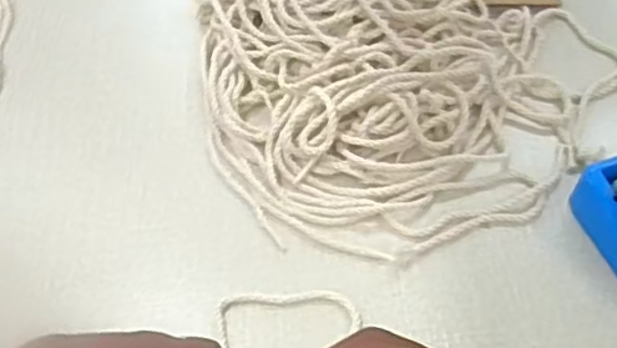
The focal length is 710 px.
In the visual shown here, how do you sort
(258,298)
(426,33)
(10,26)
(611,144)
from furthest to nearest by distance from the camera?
(10,26) → (426,33) → (611,144) → (258,298)

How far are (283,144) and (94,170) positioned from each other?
184 mm

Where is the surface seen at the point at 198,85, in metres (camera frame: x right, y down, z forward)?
(-0.114, -0.094, 0.755)

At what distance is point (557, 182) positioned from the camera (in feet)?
2.11

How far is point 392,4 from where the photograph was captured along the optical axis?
2.441 ft

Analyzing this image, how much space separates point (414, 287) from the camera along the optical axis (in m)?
0.60

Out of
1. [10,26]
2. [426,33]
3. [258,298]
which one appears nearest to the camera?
[258,298]

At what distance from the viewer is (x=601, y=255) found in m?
0.59

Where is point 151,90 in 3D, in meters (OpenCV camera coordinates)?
(-0.165, -0.089, 0.763)

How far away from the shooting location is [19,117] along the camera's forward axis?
751 millimetres

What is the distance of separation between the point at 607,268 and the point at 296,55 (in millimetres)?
373

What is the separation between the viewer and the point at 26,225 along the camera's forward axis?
2.194 ft

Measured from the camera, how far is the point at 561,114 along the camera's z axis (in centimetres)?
68.2

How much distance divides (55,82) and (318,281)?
375 millimetres

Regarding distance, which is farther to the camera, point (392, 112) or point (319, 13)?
point (319, 13)

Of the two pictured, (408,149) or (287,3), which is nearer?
(408,149)

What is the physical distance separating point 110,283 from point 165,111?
198mm

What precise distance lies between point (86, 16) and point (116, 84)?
12.0 cm

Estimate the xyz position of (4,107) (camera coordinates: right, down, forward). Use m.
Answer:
(-0.314, -0.069, 0.763)

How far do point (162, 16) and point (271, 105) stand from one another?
0.687 feet

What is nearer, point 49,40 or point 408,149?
point 408,149

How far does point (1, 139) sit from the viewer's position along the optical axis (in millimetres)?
735

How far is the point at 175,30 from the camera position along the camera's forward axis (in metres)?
0.82
